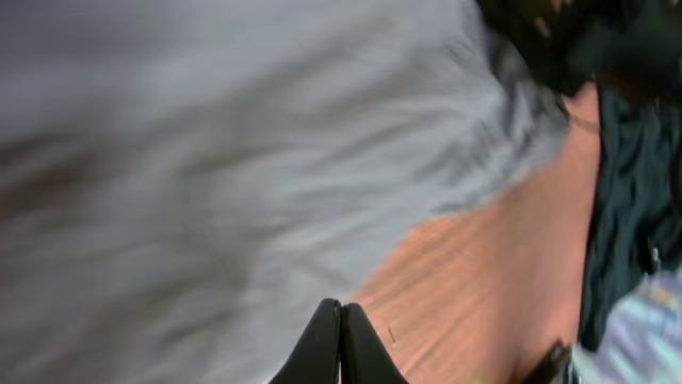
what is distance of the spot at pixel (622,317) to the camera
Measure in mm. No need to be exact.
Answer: around 703 millimeters
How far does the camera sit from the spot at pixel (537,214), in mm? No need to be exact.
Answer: around 406 millimeters
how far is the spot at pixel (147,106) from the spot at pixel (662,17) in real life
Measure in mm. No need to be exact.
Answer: around 276 millimeters
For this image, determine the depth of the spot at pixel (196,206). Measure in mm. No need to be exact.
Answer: around 189 millimeters
